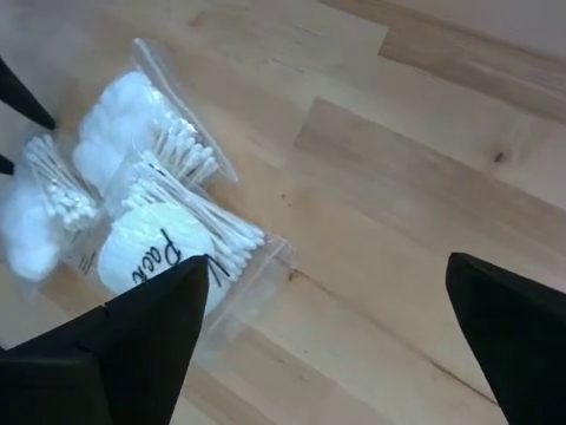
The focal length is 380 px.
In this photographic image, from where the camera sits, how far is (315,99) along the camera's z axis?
207 mm

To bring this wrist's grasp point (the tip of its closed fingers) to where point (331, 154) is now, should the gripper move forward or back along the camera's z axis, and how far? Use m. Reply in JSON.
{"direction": "forward", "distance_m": 0.098}

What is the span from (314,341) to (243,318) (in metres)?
0.046

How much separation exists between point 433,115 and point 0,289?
1.135 ft

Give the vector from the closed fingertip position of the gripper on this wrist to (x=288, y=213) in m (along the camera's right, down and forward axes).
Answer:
(-0.013, -0.018, 0.109)

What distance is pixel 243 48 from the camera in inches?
8.70

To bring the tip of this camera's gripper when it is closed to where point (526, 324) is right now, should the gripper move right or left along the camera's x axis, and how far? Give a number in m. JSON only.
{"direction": "right", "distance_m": 0.032}

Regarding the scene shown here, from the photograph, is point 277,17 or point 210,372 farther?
point 210,372

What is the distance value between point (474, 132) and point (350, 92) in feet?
0.212

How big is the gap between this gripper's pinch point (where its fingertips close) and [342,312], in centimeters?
10.9

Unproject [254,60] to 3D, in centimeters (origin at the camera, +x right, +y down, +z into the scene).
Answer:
(-1.6, -8.6, 21.9)

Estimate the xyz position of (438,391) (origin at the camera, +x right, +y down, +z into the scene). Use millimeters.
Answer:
(80, 92, 194)

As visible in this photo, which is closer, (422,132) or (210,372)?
(422,132)

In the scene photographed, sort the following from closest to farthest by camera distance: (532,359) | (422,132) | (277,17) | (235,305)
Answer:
(532,359), (422,132), (277,17), (235,305)

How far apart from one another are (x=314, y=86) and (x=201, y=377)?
0.627 ft

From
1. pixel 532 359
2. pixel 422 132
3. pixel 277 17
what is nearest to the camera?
pixel 532 359

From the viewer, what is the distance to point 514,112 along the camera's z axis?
0.171m

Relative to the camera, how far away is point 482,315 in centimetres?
8.8

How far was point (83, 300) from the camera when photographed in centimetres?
28.4

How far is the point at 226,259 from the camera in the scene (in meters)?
0.222

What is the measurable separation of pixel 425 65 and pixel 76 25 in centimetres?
23.3

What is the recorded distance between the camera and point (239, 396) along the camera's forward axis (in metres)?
0.239

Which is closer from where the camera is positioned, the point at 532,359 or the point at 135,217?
the point at 532,359

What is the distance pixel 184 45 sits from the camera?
236mm

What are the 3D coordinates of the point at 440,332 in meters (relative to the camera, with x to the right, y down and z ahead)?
(0.080, 0.061, 0.191)

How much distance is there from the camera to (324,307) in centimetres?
21.4

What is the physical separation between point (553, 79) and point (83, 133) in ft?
0.841
